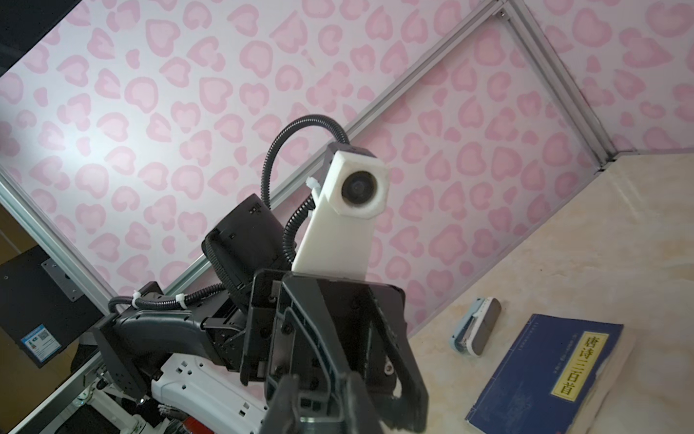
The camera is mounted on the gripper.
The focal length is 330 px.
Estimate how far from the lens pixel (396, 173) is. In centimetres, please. 74.7
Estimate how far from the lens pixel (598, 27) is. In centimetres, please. 60.8
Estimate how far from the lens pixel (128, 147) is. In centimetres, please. 66.4
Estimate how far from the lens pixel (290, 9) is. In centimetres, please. 66.5
